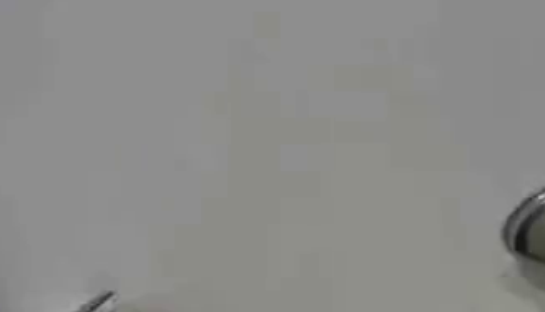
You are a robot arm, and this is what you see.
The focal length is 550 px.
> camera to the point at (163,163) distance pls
Measured from the camera, the point at (163,163) is 73.2 centimetres away.
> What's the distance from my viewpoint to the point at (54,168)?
The scene depth at the point at (54,168) is 76.0 centimetres.
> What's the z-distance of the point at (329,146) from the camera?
The picture puts the point at (329,146) at a depth of 69.1 centimetres.
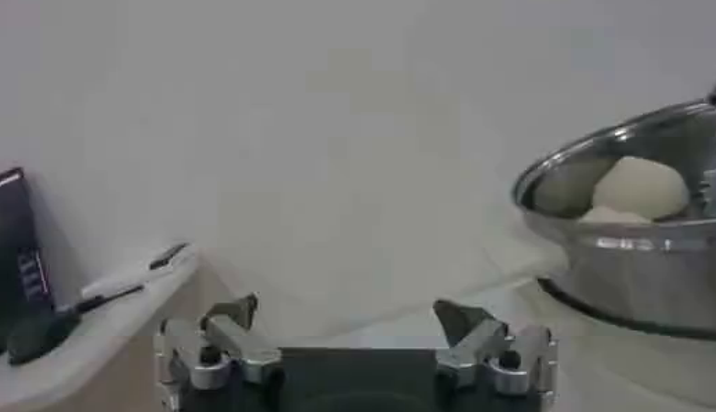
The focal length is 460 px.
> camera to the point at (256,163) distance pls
Measured from the camera, the point at (256,163) is 71.8 centimetres away.
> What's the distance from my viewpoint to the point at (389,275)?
The scene depth at the point at (389,275) is 75.4 centimetres.
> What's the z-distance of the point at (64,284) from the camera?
The picture puts the point at (64,284) at a depth of 79.7 centimetres.
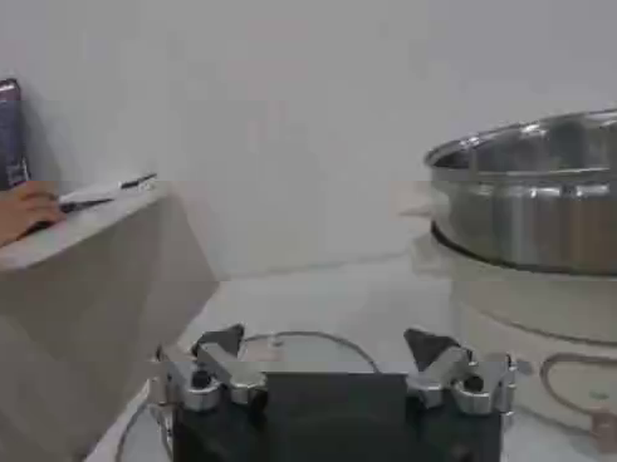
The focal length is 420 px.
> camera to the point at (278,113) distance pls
Measured from the camera, the point at (278,113) is 72.9 centimetres away.
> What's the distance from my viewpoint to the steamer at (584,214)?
The scene depth at the steamer at (584,214) is 25.9 centimetres.
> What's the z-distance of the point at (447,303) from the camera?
The picture puts the point at (447,303) at a depth of 56.9 centimetres.
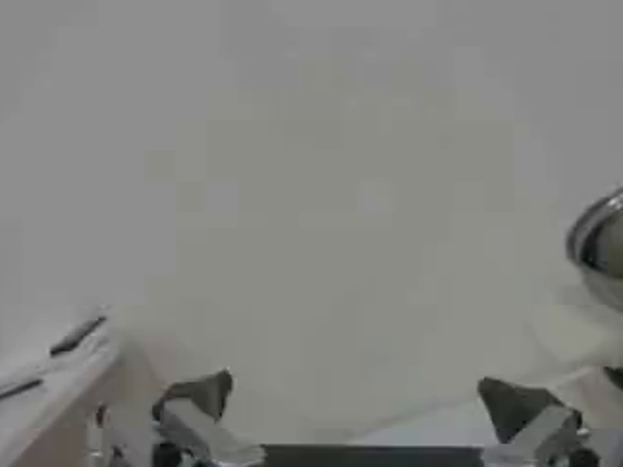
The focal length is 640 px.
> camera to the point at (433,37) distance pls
Measured from the camera, the point at (433,37) is 63.7 centimetres away.
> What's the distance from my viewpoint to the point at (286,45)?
The scene depth at the point at (286,45) is 66.1 centimetres.
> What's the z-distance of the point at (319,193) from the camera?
The picture puts the point at (319,193) at a depth of 69.5 centimetres.
